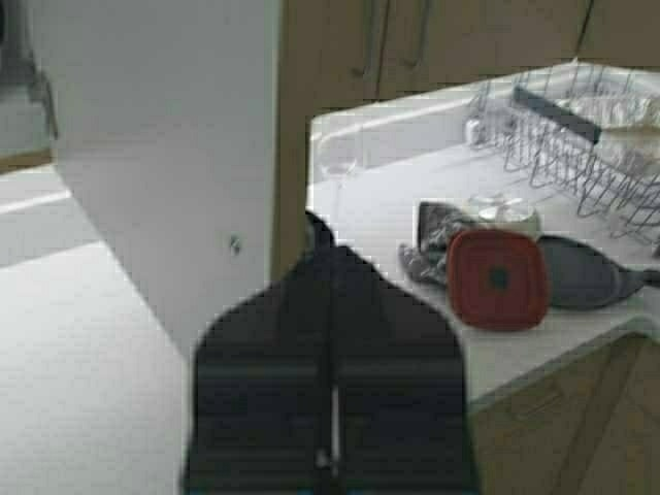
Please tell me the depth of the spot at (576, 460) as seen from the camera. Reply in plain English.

The depth is 138.3 cm.

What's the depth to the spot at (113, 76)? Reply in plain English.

Somewhere near 42.5 cm.

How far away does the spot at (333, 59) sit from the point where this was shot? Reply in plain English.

Roughly 78.9 cm.

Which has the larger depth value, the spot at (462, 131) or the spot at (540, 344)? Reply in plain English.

That would be the spot at (462, 131).

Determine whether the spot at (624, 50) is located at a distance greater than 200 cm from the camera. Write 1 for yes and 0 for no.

0

